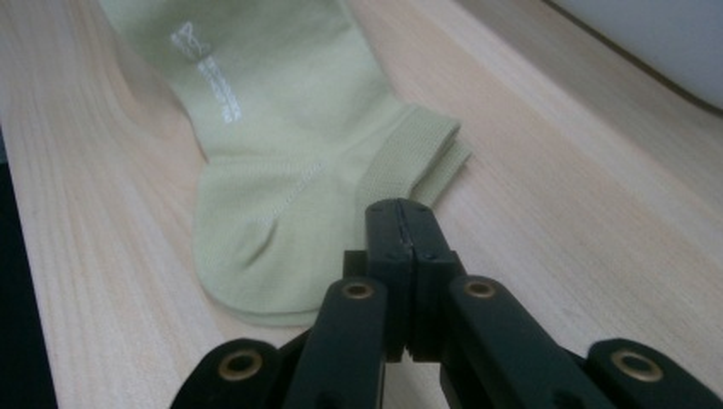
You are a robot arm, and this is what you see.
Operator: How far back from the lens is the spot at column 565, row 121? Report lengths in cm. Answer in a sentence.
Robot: It's 14.4 centimetres away.
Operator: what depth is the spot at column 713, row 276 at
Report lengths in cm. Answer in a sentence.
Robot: It's roughly 11.5 centimetres from the lens.
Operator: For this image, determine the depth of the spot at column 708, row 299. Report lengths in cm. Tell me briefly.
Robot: 11.2 centimetres or so.
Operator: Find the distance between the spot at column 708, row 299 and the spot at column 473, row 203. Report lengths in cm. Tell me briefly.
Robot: Roughly 7.5 centimetres.
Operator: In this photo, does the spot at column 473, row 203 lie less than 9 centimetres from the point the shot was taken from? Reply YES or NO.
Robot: NO
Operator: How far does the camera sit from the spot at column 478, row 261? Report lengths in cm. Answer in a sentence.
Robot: It's roughly 12.2 centimetres from the lens.
